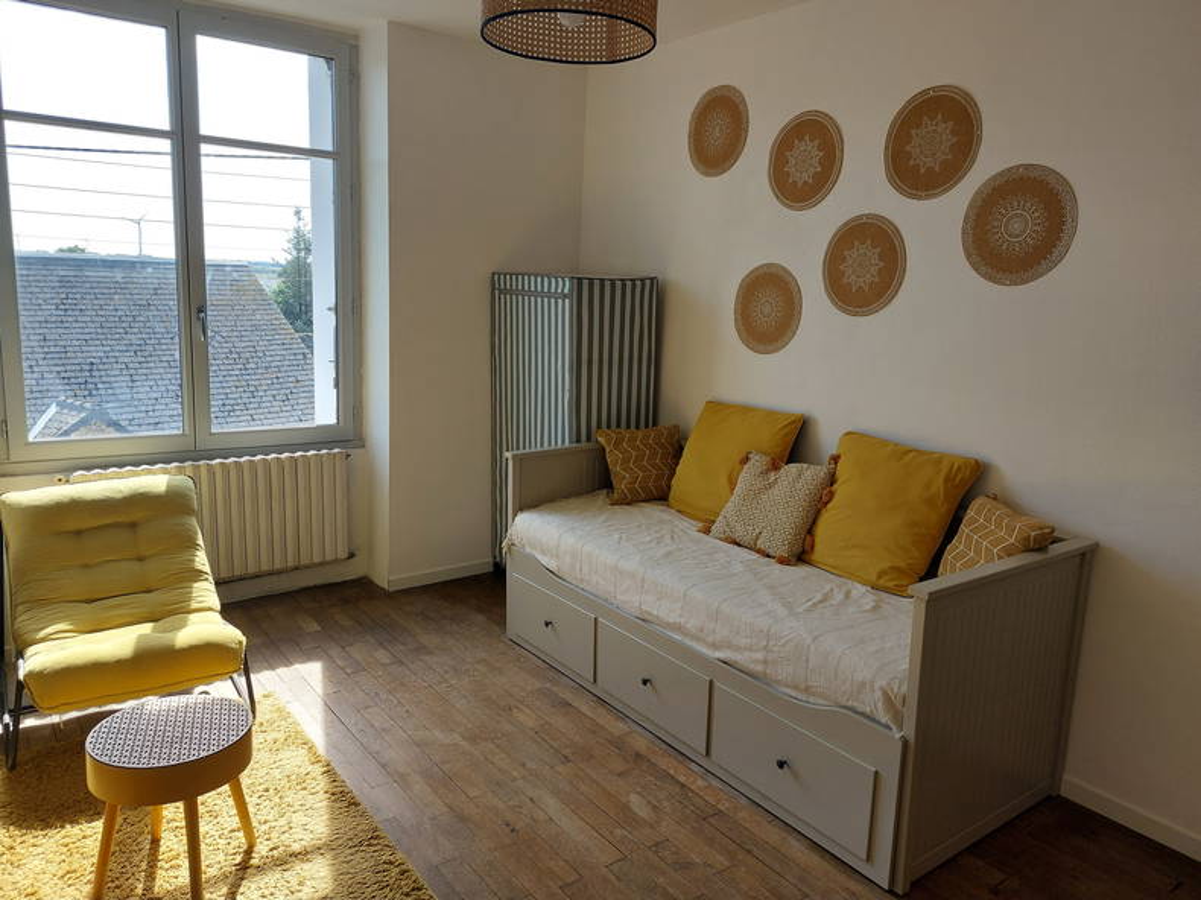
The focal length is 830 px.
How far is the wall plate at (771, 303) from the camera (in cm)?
353.8
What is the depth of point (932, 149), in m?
2.865
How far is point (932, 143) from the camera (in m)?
2.865
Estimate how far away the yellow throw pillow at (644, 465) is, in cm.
389.0
